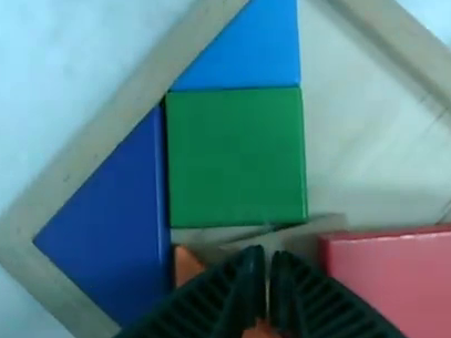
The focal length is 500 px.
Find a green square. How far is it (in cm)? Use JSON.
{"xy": [235, 141], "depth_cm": 14.2}
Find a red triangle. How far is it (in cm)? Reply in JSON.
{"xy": [449, 283], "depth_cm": 13.5}
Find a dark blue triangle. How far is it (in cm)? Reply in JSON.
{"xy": [106, 238], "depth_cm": 14.4}
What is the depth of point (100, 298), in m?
0.144
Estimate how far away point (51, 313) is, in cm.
14.6
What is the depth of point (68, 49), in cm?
15.5
